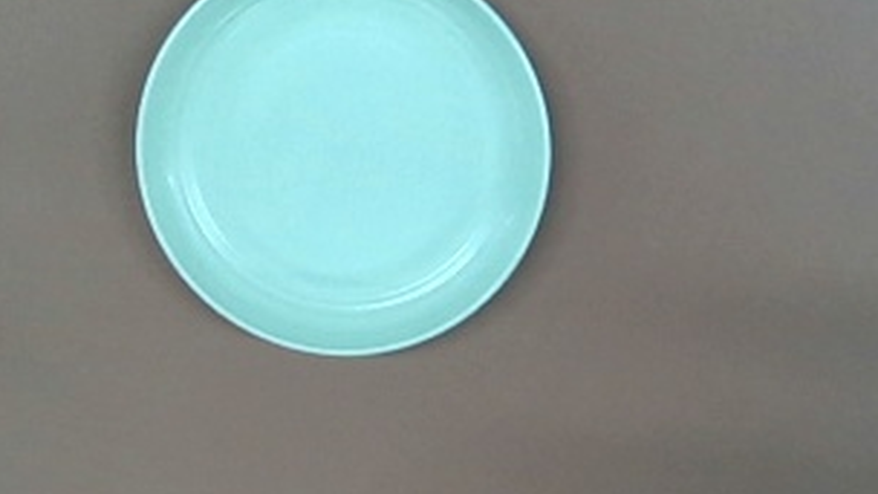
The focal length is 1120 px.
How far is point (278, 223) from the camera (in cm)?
56.7
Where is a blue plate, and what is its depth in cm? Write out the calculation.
Location: (345, 137)
Edges: (137, 150), (550, 150)
Size in the image = 550 - 137 = 413 px
Physical size ≈ 19.9 cm
Distance = focal length × physical size / size in the image = 1120 × 19.9 / 413 = 54.0 cm
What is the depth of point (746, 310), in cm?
58.1
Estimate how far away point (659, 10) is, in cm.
54.1
